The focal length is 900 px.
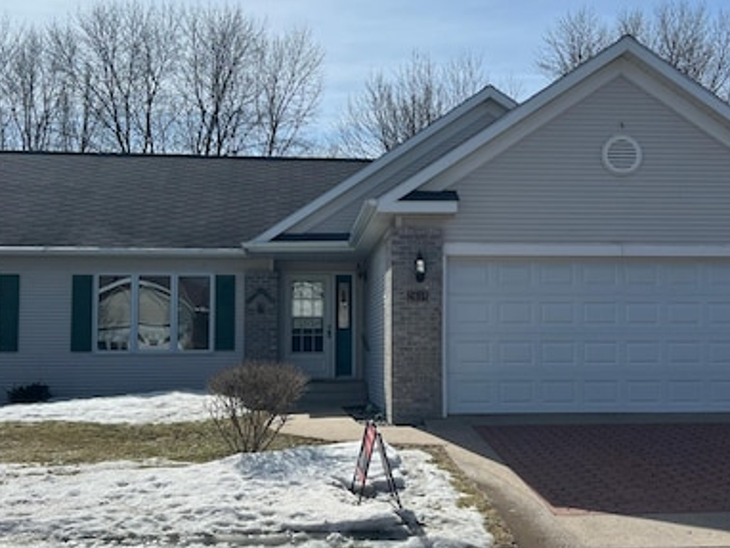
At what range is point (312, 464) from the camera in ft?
31.2

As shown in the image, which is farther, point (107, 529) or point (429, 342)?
point (429, 342)

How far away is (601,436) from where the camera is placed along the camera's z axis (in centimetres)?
1139

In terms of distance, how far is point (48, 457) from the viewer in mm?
10958

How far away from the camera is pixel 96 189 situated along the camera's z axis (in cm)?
2085

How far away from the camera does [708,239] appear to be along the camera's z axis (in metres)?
13.1

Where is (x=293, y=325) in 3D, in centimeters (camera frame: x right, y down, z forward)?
(-148, 107, 1893)

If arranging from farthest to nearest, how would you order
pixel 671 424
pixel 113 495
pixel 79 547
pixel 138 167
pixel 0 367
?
pixel 138 167, pixel 0 367, pixel 671 424, pixel 113 495, pixel 79 547

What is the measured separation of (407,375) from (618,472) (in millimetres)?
3908

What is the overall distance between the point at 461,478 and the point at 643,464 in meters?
2.21

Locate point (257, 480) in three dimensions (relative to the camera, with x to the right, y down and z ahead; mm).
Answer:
(-1041, 2003, 8846)

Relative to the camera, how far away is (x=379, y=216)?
13.4m

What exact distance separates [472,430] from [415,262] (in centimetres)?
253

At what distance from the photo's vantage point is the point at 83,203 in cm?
2020

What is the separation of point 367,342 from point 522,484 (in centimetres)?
892

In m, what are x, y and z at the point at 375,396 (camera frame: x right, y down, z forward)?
(0.19, 2.16, 15.97)

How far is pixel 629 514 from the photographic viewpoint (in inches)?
313

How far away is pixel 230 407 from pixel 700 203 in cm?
742

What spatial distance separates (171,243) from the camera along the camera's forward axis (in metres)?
18.6

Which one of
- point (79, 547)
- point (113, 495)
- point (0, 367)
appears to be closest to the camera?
point (79, 547)

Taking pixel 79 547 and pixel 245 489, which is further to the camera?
pixel 245 489

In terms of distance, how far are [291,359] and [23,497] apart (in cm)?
1051

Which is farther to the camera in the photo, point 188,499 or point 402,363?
point 402,363
